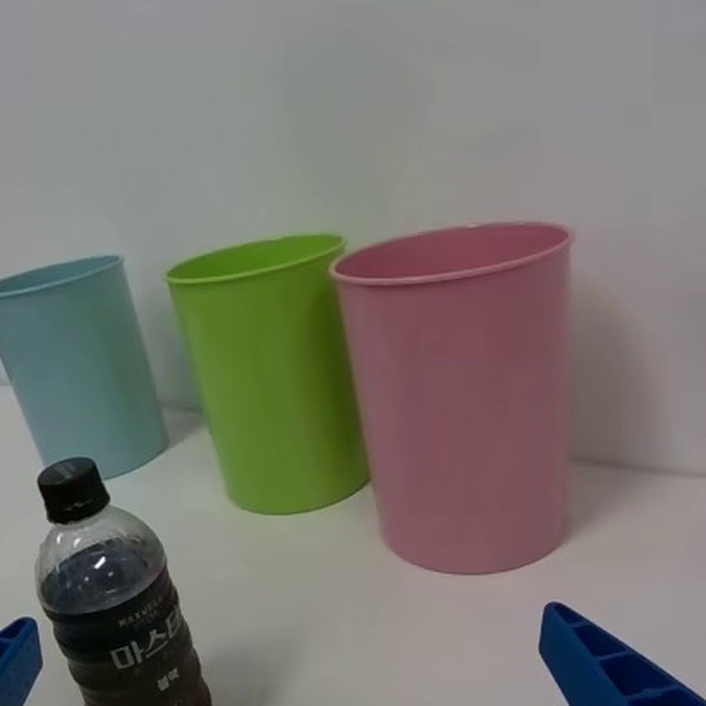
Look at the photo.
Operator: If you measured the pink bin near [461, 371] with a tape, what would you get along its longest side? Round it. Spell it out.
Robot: Ten inches.
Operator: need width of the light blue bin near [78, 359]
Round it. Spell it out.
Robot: Six inches.
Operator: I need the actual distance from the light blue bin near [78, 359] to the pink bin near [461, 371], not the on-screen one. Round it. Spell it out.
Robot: Seventeen inches.
